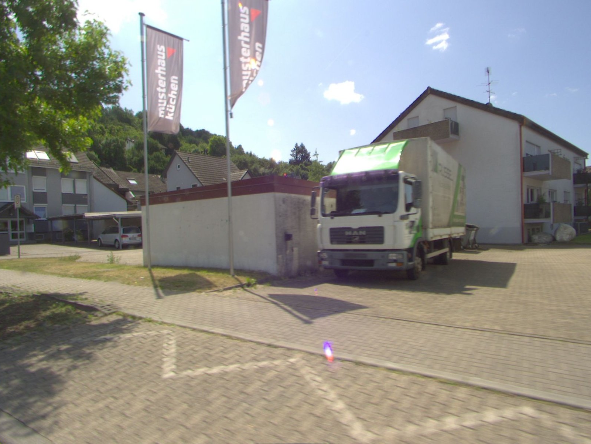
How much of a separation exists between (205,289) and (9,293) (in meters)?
3.93

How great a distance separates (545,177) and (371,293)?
21.8m

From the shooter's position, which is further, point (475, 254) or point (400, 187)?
point (475, 254)

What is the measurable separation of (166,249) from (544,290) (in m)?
10.1

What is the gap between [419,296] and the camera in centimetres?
678

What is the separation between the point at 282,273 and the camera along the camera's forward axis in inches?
371

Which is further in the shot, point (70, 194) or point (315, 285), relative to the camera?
point (70, 194)

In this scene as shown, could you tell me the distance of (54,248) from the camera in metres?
27.1

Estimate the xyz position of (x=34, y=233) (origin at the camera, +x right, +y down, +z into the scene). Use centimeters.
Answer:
(-2534, 111, 3542)

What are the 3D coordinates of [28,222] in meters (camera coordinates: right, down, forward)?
(-25.23, 0.03, 34.38)

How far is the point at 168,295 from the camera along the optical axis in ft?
22.8

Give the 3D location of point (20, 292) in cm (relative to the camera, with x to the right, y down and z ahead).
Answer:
(-557, 137, 735)

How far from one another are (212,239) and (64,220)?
28.6 m

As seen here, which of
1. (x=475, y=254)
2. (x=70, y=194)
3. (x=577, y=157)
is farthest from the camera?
(x=70, y=194)

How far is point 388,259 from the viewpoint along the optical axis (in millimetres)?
7987

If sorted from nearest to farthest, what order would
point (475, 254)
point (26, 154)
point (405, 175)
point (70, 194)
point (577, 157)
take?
point (26, 154) < point (405, 175) < point (475, 254) < point (577, 157) < point (70, 194)

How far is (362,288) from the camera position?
774 cm

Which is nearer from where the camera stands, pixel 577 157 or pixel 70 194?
pixel 577 157

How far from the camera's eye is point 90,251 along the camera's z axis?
23.7m

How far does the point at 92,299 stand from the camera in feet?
21.4

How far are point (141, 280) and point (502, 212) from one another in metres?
21.9

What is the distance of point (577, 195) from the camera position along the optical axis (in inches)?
1287

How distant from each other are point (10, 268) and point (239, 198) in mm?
8301
